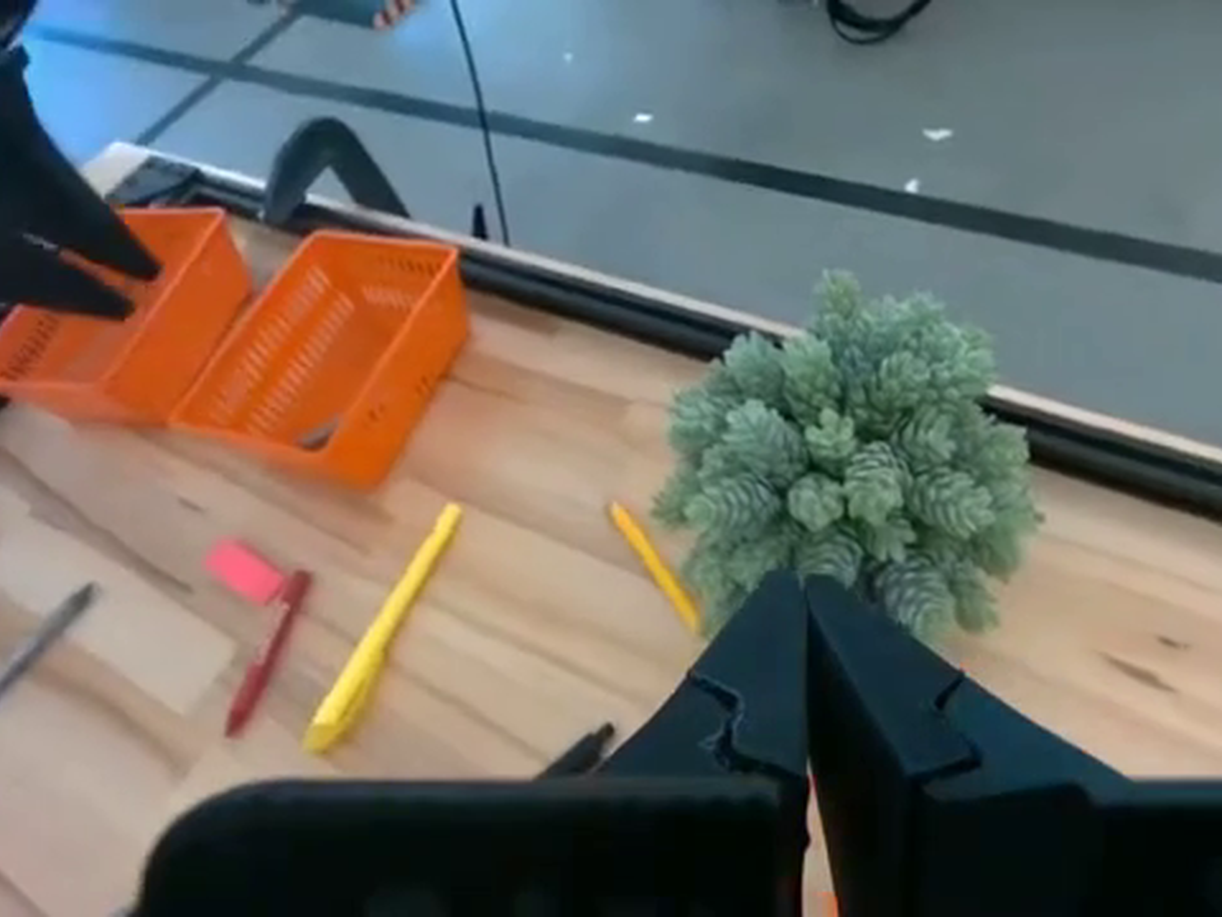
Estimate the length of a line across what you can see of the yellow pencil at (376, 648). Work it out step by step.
Actual size ≈ 13.5 cm
Edge pixels: (315, 750), (460, 508)
Apparent size = sqrt((460 - 315)^2 + (750 - 508)^2) = 282 px
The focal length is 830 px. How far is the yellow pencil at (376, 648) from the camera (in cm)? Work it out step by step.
Depth = focal length * actual size / apparent size = 830 * 13.5 / 282 = 39.7 cm
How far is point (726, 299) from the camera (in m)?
1.620
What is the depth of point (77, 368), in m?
0.555
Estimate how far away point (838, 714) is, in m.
0.081
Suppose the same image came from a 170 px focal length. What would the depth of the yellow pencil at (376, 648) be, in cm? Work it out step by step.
Depth = focal length * actual size / apparent size = 170 * 13.5 / 282 = 8.1 cm
